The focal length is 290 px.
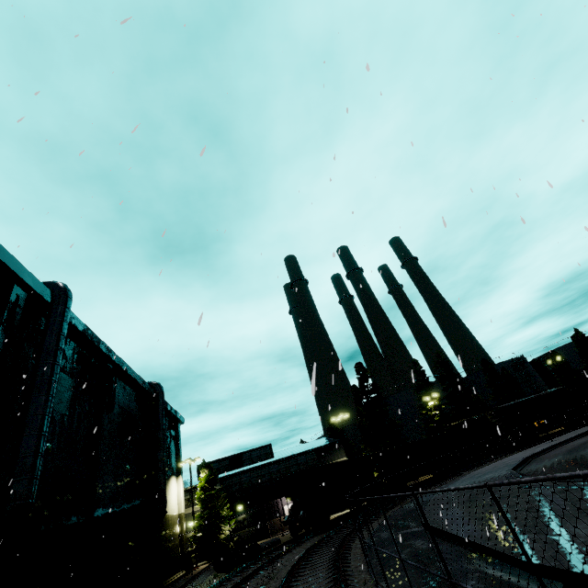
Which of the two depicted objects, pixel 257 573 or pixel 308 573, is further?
pixel 257 573

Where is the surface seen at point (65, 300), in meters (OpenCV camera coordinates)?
(-12.85, 0.39, 16.55)

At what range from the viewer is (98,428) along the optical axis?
20.2 metres

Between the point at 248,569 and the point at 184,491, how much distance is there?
24.6 m

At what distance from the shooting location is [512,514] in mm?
10148

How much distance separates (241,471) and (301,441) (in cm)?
2897

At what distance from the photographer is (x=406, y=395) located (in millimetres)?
53719

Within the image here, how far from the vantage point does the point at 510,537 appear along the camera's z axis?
26.5 ft

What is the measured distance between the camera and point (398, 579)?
331 inches

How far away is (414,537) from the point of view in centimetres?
1257

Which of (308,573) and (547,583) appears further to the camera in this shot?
(308,573)

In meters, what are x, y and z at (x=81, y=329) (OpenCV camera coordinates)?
(-13.93, 2.32, 19.25)

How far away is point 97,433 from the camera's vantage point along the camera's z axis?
20.0m

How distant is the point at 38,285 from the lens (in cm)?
1589

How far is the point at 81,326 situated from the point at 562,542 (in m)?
24.0

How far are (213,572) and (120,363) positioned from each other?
17.5 m

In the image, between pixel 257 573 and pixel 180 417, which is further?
pixel 180 417

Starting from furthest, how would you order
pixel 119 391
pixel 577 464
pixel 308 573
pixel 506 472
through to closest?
1. pixel 119 391
2. pixel 506 472
3. pixel 577 464
4. pixel 308 573

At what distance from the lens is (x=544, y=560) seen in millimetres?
6152

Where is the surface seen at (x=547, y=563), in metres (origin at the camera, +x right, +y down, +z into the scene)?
(5.17, 5.50, 6.00)

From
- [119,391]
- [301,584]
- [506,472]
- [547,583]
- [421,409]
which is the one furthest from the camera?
[421,409]

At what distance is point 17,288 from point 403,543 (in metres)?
21.6

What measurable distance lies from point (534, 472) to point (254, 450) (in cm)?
3441
